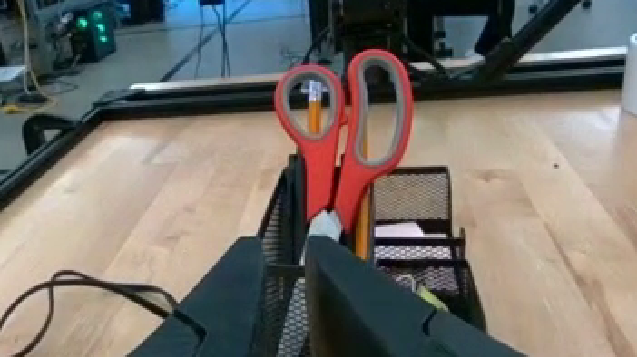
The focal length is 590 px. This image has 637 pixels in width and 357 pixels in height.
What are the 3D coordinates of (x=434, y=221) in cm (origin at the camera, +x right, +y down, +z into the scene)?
(8.4, 3.2, 46.0)

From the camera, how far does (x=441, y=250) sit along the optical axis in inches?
15.87

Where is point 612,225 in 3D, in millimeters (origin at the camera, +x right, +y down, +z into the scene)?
(210, 33, 467)

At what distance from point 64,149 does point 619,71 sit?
657 millimetres

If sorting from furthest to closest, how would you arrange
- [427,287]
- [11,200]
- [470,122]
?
1. [470,122]
2. [11,200]
3. [427,287]

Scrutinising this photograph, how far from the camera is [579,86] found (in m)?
0.727

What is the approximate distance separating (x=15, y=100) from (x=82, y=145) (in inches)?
141.53

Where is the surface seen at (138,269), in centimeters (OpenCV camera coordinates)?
(-14.2, 7.2, 45.2)

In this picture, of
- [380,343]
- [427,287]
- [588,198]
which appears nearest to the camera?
[380,343]

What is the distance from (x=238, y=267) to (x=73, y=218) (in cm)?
49.9

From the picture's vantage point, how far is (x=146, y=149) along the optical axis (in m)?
0.680

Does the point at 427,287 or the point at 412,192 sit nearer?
the point at 427,287

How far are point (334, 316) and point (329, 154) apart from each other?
241 millimetres

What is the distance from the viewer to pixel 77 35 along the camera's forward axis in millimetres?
4388

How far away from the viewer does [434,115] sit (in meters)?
0.705

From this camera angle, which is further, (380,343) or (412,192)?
(412,192)

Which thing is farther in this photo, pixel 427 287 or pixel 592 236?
pixel 592 236

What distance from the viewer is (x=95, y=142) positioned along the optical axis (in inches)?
28.40

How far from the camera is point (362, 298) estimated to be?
0.080m

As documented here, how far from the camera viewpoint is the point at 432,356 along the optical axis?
6.5cm

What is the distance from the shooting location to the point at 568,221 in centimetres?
47.5

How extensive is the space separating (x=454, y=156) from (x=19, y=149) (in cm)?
299.2

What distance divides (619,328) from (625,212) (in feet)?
0.462
